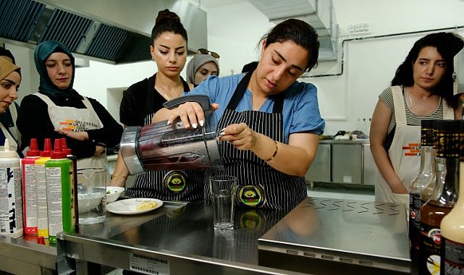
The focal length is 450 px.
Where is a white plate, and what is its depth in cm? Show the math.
Position in the image: (132, 205)
Edges: (106, 208), (162, 202)
Size in pixels = √((162 - 106)² + (208 - 202)²) = 56 px
Physical size ≈ 18.5 cm
Distance from the camera = focal length × physical size / size in pixels = 450 × 18.5 / 56 = 148.7 cm
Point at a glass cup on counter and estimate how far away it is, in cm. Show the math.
Position in the image: (223, 202)
Edges: (222, 176), (223, 231)
Size in pixels = √((223 - 222)² + (231 - 176)²) = 55 px
Physical size ≈ 15.3 cm
Distance from the camera = focal length × physical size / size in pixels = 450 × 15.3 / 55 = 125.2 cm
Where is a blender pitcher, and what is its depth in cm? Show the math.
Position in the image: (171, 144)
Edges: (121, 152), (216, 136)
Size in pixels = √((216 - 121)² + (152 - 136)²) = 96 px
Physical size ≈ 28.8 cm
Distance from the camera = focal length × physical size / size in pixels = 450 × 28.8 / 96 = 135.0 cm
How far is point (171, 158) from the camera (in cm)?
133.0
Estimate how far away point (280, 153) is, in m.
1.371
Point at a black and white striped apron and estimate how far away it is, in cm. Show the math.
Position in the image: (254, 167)
Edges: (239, 82), (270, 208)
Size in pixels = √((270 - 239)² + (208 - 82)²) = 130 px
Physical size ≈ 44.4 cm
Distance from the camera = focal length × physical size / size in pixels = 450 × 44.4 / 130 = 153.7 cm
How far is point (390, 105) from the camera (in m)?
2.147
